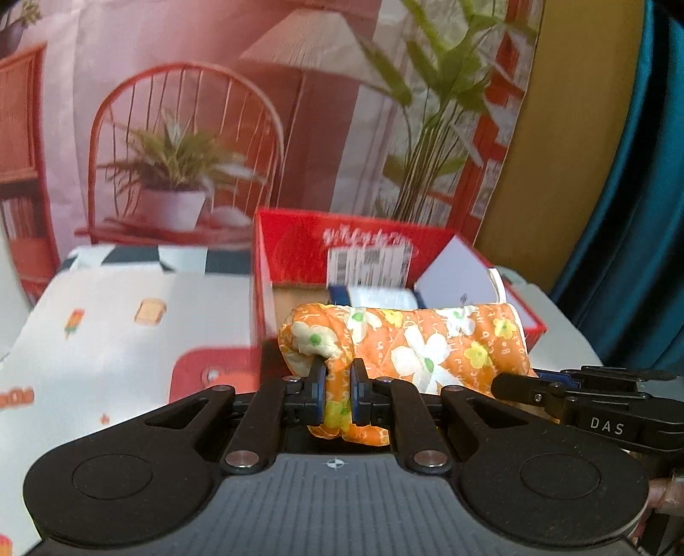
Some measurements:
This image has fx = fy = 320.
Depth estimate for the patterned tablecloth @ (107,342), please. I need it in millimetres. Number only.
284

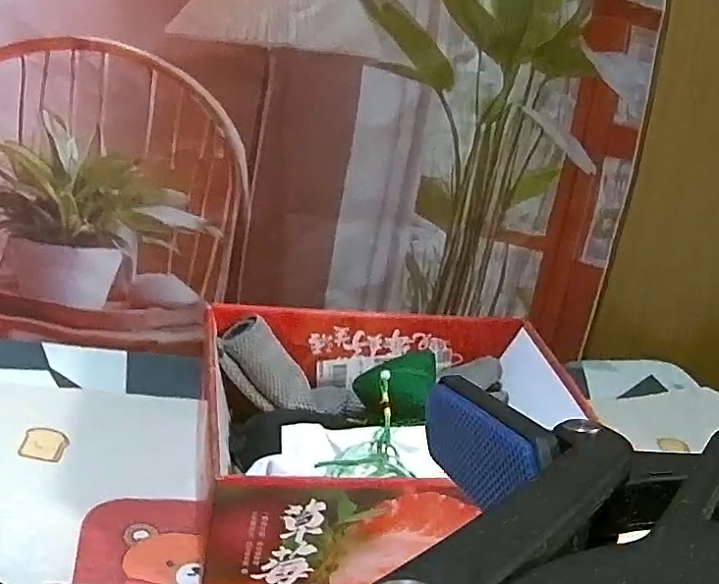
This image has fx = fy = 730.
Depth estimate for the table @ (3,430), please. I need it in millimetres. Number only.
586

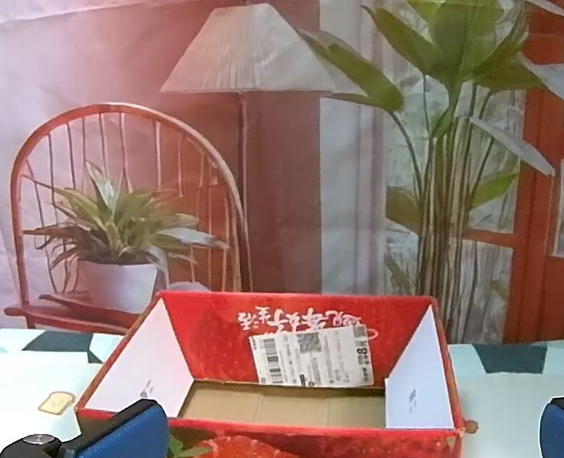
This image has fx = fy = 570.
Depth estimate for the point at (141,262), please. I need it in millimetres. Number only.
904

